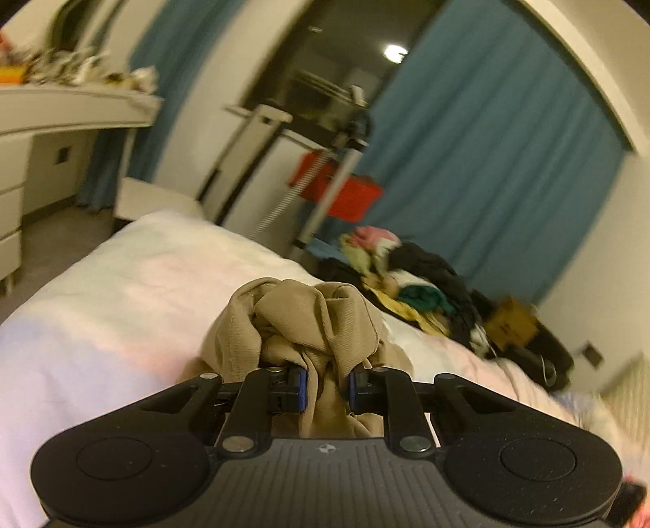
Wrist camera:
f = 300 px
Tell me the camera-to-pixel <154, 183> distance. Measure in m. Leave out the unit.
1.61

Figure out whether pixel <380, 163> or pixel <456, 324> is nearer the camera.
pixel <456, 324>

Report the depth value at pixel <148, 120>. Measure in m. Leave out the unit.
1.24

